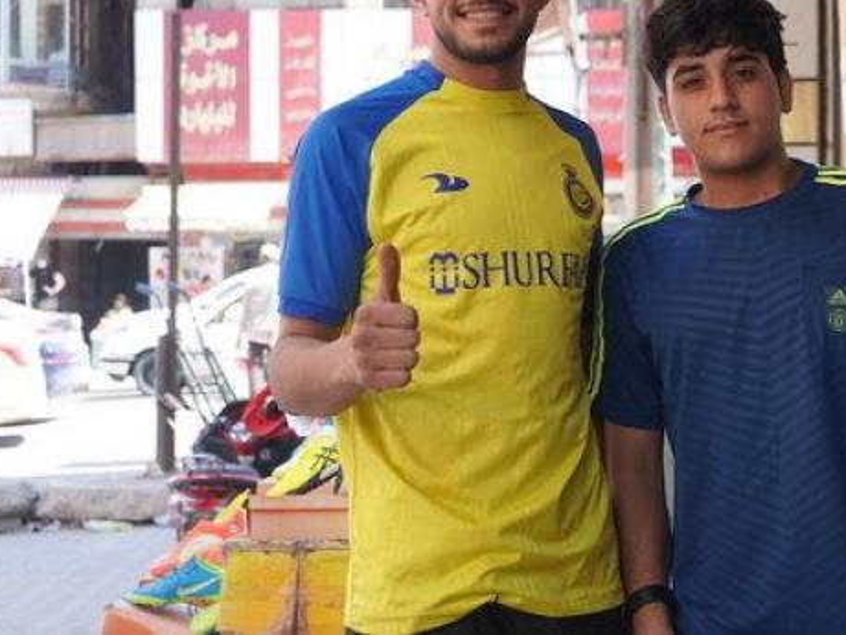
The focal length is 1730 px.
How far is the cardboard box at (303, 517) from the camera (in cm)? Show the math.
Endpoints: (247, 517), (348, 517)
Real span ~ 27.2 cm
Span in the image = 348 - 247 = 101 px
Depth = focal length * real span / span in the image = 1730 * 27.2 / 101 = 465.9 cm
